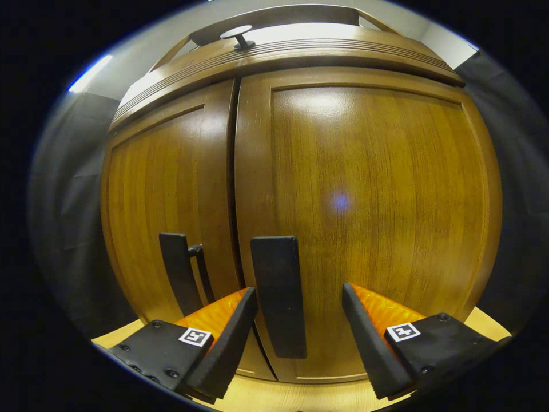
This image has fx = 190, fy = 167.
Distance of pixel <423, 165> from the lens? Tell me briefly. Answer: Looks like 4.3 inches.
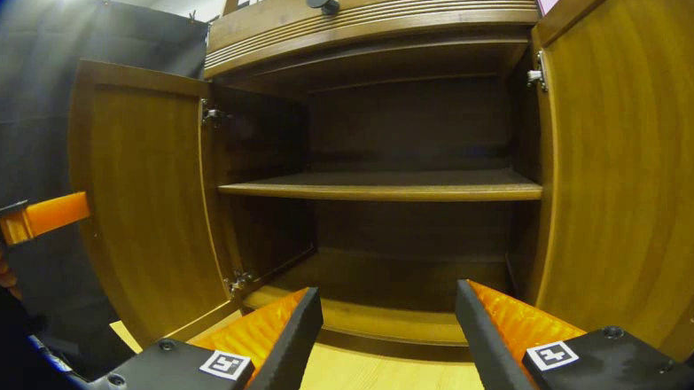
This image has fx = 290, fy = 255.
Distance of pixel <548, 66> from the lens? Tell me briefly. Answer: Looks like 8.7 inches.
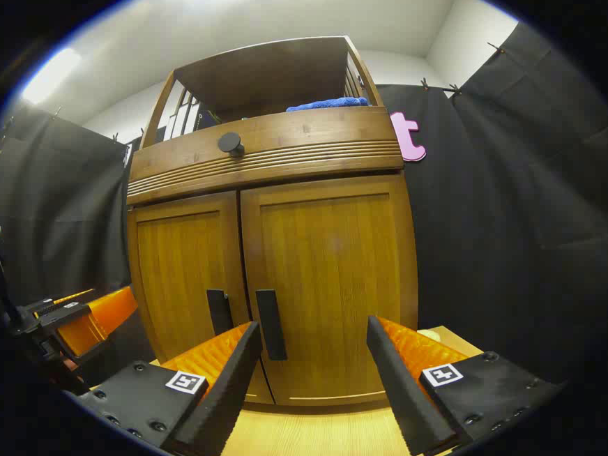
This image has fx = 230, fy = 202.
Distance of pixel <199, 307> from the lens? Tell me briefly. Answer: Looks like 13.6 inches.
